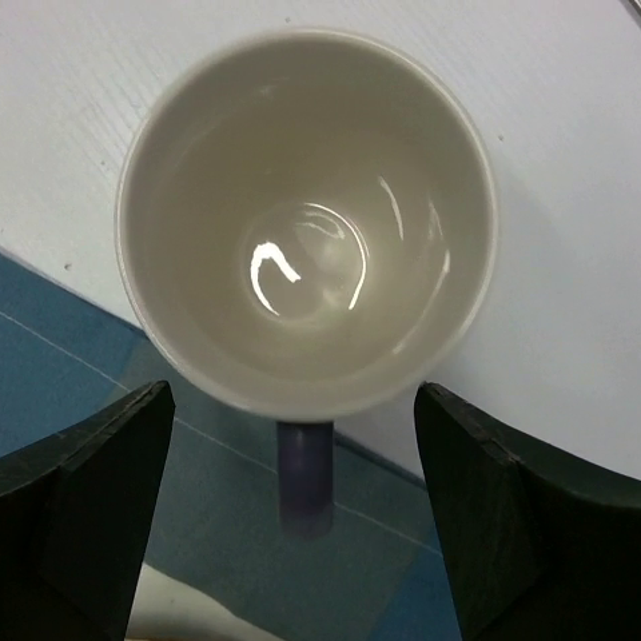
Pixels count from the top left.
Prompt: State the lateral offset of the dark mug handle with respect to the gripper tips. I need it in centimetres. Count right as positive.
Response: 0.3

